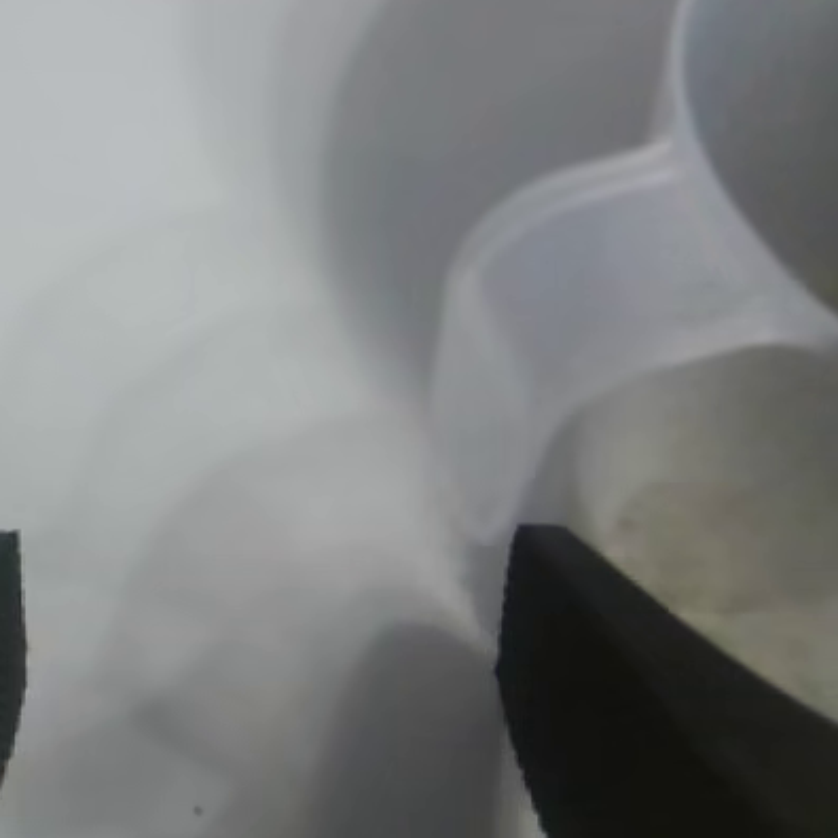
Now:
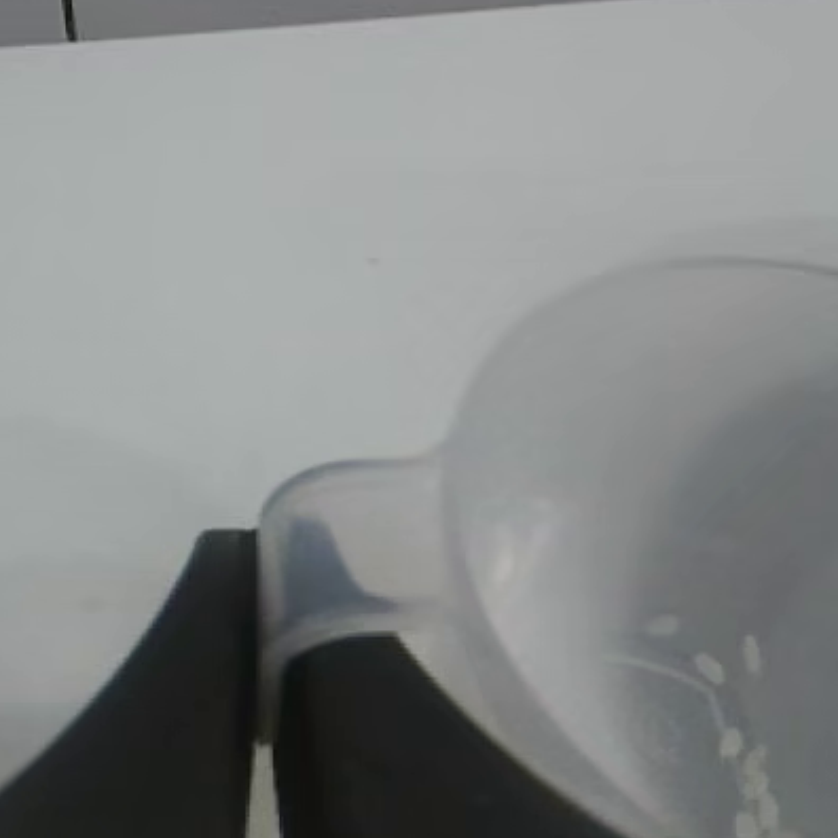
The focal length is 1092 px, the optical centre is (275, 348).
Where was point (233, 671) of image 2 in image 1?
on the gripper
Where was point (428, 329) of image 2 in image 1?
out of view
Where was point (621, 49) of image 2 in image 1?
out of view
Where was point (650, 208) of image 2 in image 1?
out of view
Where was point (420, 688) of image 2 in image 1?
on the gripper
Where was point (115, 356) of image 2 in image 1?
out of view
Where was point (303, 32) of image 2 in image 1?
out of view
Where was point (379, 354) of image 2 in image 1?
out of view
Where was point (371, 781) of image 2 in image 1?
on the gripper
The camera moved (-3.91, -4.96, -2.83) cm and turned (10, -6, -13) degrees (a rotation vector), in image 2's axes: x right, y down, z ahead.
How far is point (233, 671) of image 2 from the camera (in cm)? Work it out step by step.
Same point in image 1: it moves with the camera, so can't triangulate
Depth ≈ 8.9 cm
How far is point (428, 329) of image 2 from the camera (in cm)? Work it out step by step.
Same point in image 1: out of view, so can't triangulate
Depth ≈ 29.3 cm
